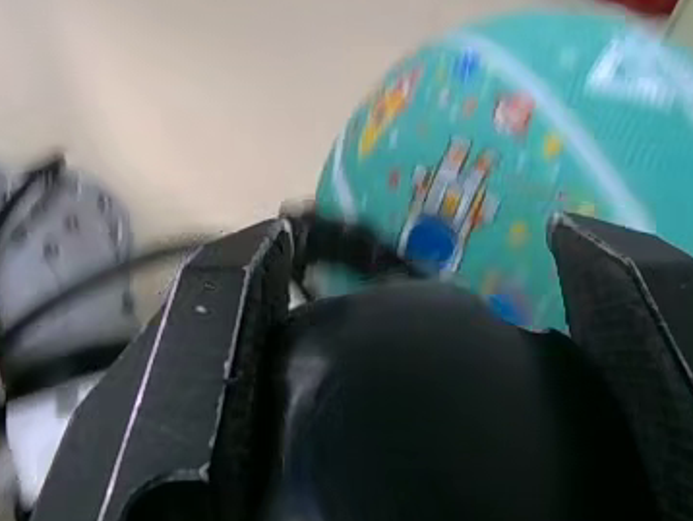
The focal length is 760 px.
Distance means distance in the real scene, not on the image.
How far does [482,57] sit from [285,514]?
0.19m

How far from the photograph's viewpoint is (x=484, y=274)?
8.24 inches

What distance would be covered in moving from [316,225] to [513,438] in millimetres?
148

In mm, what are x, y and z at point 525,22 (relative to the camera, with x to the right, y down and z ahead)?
(61, -82, 250)

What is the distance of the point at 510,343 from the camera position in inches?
3.04

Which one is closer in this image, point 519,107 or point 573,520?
point 573,520

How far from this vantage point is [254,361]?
7.3 cm

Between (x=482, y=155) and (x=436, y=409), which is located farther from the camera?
(x=482, y=155)

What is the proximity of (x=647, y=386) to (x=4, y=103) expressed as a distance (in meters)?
0.46

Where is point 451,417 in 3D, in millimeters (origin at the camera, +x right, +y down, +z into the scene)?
(10, 14, 70)

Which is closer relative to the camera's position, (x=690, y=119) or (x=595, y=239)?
(x=595, y=239)

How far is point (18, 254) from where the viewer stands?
245mm

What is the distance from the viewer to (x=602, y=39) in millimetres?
230

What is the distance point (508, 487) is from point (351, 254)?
143mm

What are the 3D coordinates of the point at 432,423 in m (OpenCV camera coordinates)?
(0.008, 0.015, 0.070)

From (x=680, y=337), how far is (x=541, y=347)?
16 millimetres

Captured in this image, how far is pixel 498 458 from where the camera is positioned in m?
0.07

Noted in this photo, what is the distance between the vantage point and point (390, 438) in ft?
0.22

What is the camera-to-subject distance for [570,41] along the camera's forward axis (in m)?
0.23

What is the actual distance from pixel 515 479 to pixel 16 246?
0.22 m

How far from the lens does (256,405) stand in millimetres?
72
